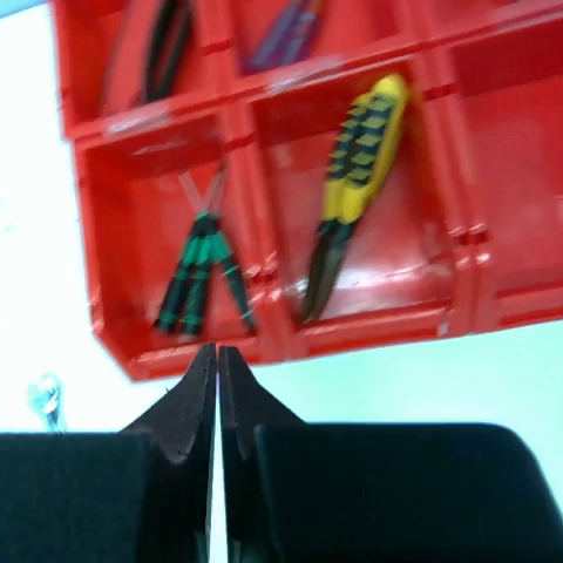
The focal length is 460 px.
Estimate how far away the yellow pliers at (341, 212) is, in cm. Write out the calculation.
True span ~ 16.9 cm
Opposite edges: (303, 321), (391, 74)
Span in the image = sqrt((391 - 303)**2 + (321 - 74)**2) = 262 px
Depth = focal length * true span / span in the image = 460 * 16.9 / 262 = 29.7 cm
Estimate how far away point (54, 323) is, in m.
0.405
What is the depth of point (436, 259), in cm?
30.6
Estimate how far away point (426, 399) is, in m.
0.328
